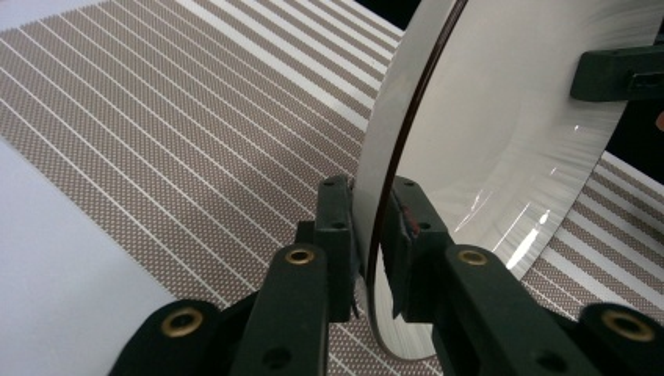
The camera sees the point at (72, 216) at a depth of 16cm.
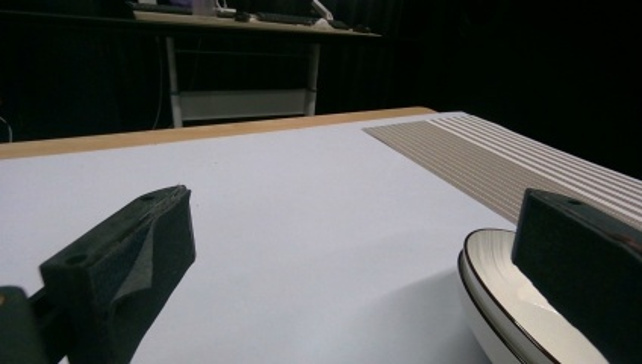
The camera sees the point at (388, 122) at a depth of 59cm.
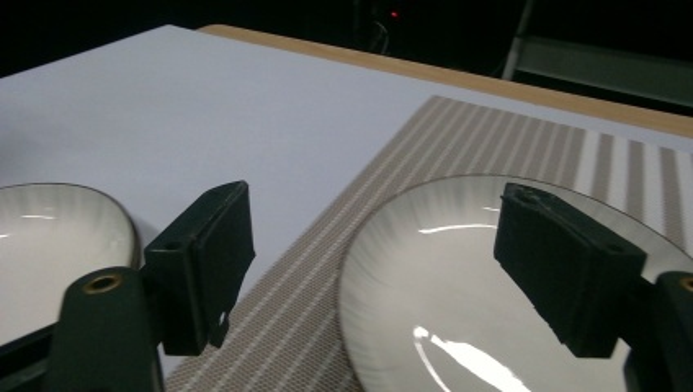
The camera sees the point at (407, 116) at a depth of 36cm.
